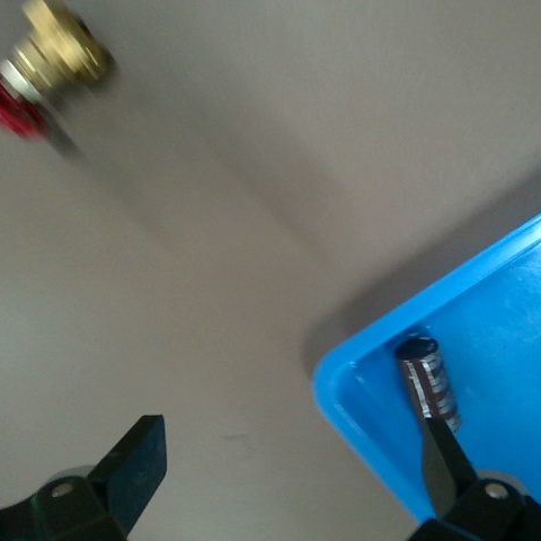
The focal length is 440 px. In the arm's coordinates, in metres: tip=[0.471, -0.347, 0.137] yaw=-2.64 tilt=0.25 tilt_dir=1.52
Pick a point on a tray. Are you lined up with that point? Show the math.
Tray: pixel (352, 383)
Where the gripper would land: (333, 305)
Offset right in the picture ~ 0.014 m
Offset up in the picture ~ -0.054 m
Picture right, in the arm's axes = (cos(yaw), sin(yaw)) = (cos(-2.64), sin(-2.64)) = (-0.877, -0.481)
Picture up, in the arm's axes = (-sin(yaw), cos(yaw)) = (0.481, -0.877)
Move = offset right * picture right + offset up * picture up = 0.014 * (-0.877, -0.481) + (-0.054) * (0.481, -0.877) = (-0.038, 0.041) m
Goal = tip + move = (0.471, -0.347) + (-0.038, 0.041) = (0.433, -0.306) m
Distance to move = sqrt((-0.038)**2 + 0.041**2) = 0.056 m
Lined up (within 0.02 m)? 0.056 >= 0.02, so no
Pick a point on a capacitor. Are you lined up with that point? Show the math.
Capacitor: pixel (431, 383)
Where the gripper would land: (333, 305)
Offset right in the picture ~ 0.063 m
Offset up in the picture ~ -0.038 m
Picture right, in the arm's axes = (cos(yaw), sin(yaw)) = (cos(-2.64), sin(-2.64)) = (-0.877, -0.481)
Picture up, in the arm's axes = (-sin(yaw), cos(yaw)) = (0.481, -0.877)
Move = offset right * picture right + offset up * picture up = 0.063 * (-0.877, -0.481) + (-0.038) * (0.481, -0.877) = (-0.074, 0.003) m
Goal = tip + move = (0.471, -0.347) + (-0.074, 0.003) = (0.397, -0.344) m
Distance to move = sqrt((-0.074)**2 + 0.003**2) = 0.074 m
Lined up (within 0.02 m)? 0.074 >= 0.02, so no
